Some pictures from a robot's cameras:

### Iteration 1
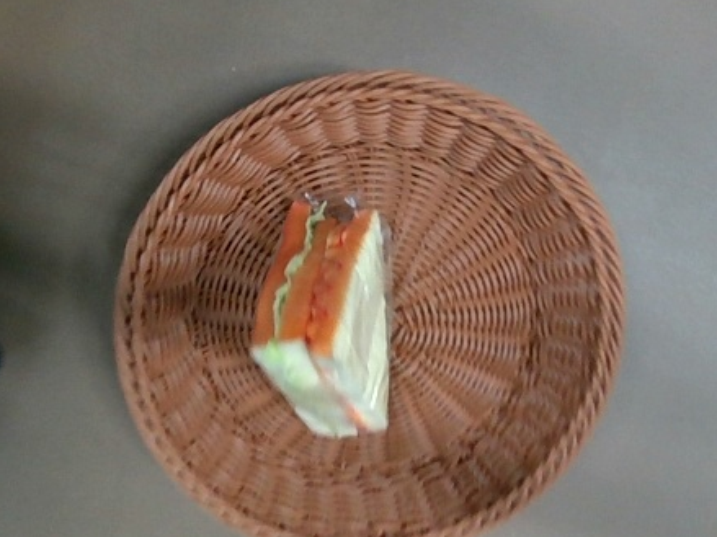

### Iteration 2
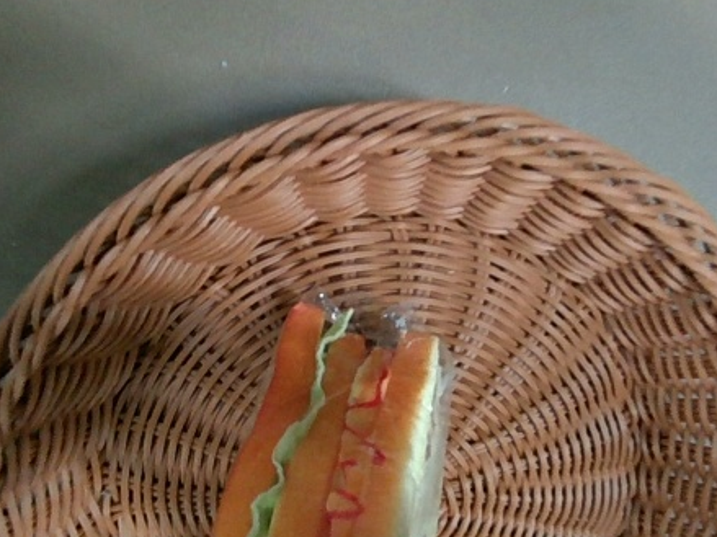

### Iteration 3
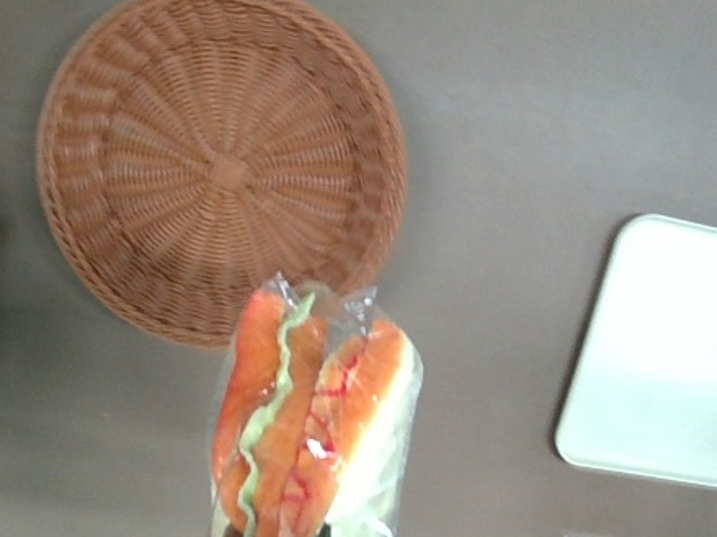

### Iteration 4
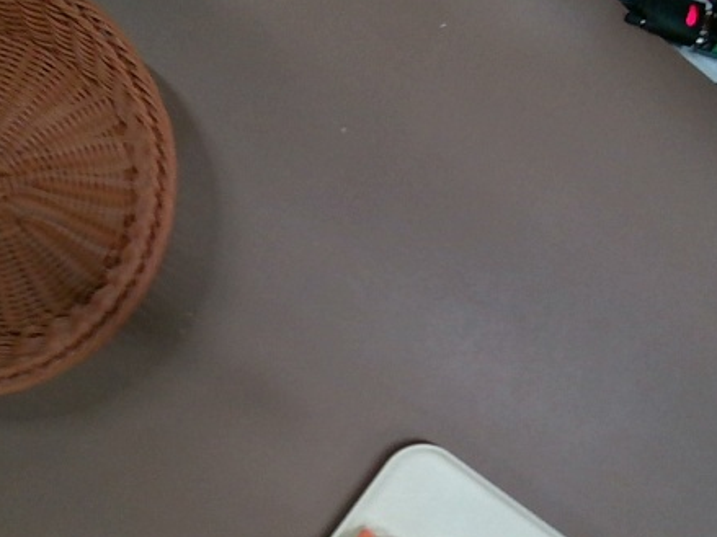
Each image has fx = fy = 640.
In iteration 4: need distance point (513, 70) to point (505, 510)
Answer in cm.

34.6 cm

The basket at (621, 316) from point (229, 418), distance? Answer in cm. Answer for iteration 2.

15.1 cm

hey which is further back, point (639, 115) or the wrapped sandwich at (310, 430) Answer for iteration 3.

point (639, 115)

